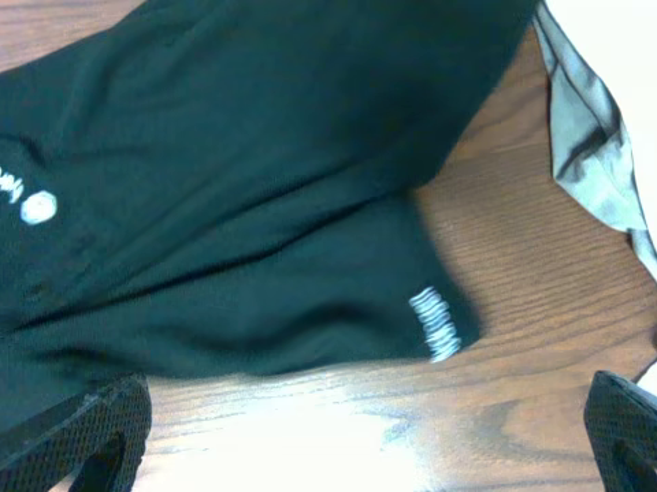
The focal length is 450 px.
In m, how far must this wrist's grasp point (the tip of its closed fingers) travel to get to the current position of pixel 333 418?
0.239

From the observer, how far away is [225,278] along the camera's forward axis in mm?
341

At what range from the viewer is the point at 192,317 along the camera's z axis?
0.339 m

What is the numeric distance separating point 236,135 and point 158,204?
0.081 metres

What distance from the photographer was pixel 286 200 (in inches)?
13.57

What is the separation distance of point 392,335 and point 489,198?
126 mm

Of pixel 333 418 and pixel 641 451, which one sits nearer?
pixel 641 451

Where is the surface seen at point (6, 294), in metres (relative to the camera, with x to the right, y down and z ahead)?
(-0.244, 0.037, 0.357)

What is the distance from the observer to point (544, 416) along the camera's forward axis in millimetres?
299

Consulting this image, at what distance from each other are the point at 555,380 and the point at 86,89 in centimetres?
42.7

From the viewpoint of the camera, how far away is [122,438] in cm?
8.9

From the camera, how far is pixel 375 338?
32.1cm

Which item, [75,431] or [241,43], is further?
[241,43]

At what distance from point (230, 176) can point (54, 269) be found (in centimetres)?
15.2

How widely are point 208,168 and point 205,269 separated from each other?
0.261 feet

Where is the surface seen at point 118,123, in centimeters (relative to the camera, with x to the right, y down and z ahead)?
(-16.8, -9.9, 37.1)

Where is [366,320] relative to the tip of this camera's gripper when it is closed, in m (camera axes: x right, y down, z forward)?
(0.020, 0.020, 0.229)

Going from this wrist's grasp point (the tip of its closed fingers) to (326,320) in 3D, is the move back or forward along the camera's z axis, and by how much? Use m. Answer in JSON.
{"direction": "forward", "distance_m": 0.232}

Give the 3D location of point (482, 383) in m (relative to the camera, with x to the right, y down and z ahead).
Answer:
(0.110, 0.098, 0.307)

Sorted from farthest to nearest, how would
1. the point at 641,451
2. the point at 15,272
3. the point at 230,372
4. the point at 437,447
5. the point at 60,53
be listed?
the point at 60,53 > the point at 15,272 > the point at 230,372 > the point at 437,447 > the point at 641,451

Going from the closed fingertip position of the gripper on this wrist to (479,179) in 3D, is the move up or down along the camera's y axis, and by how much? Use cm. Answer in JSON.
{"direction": "up", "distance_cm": 8.5}

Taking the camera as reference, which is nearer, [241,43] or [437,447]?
[437,447]

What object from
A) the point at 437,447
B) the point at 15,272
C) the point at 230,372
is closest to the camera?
the point at 437,447

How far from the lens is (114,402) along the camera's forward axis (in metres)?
0.086

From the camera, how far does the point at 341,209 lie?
33.9 cm

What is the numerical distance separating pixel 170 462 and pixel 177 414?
3.3 centimetres

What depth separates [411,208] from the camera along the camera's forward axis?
1.091 ft
